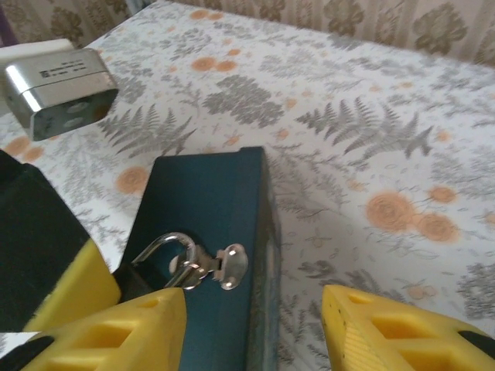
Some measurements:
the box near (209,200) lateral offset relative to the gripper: 2.3 centimeters left
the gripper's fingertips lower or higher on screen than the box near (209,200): lower
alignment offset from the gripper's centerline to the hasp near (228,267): 1.2 centimeters left / 3.1 centimeters down
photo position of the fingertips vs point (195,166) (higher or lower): lower
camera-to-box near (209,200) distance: 17.5 centimeters
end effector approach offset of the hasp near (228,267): 5.2 centimeters
